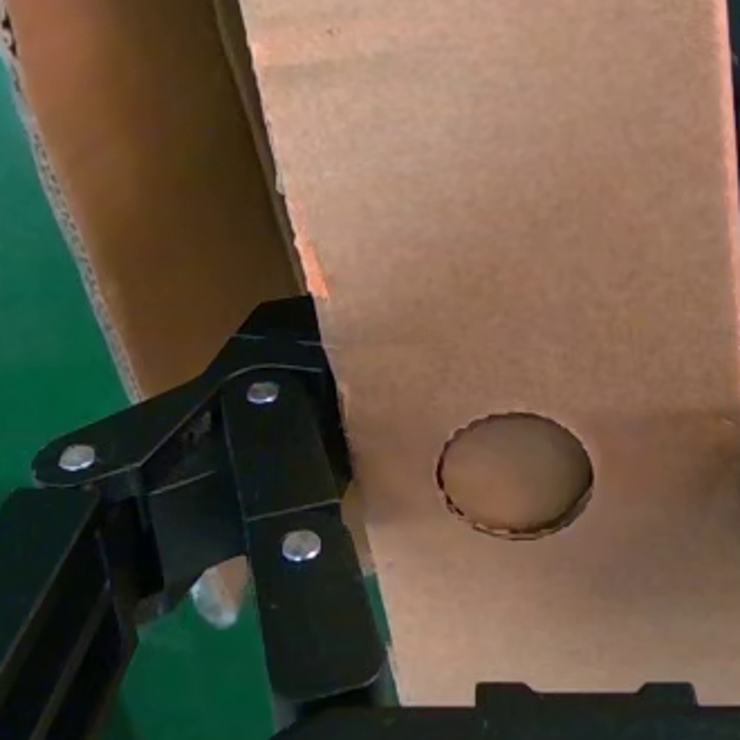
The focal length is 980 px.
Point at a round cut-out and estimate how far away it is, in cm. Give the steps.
Location: (516, 474)
Edges: (436, 475), (593, 475)
Size in the image = 593 - 436 = 157 px
Physical size ~ 2.2 cm
Distance = focal length * physical size / size in the image = 980 * 2.2 / 157 = 13.7 cm
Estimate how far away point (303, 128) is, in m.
0.117
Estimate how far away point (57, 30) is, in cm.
28.1
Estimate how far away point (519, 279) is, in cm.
12.3
